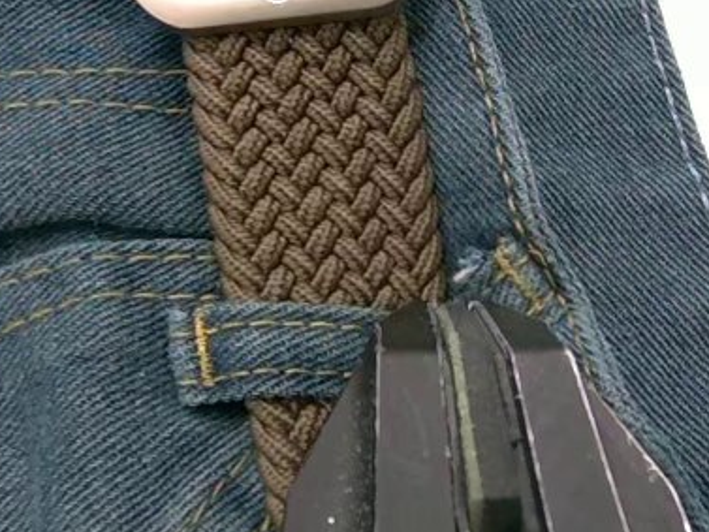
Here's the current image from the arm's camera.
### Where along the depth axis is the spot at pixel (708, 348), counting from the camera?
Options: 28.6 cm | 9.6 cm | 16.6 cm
9.6 cm

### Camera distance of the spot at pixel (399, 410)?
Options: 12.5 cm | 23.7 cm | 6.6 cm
6.6 cm

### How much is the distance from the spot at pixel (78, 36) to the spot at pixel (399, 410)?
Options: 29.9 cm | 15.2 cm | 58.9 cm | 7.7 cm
7.7 cm

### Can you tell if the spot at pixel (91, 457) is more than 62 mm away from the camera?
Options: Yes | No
Yes

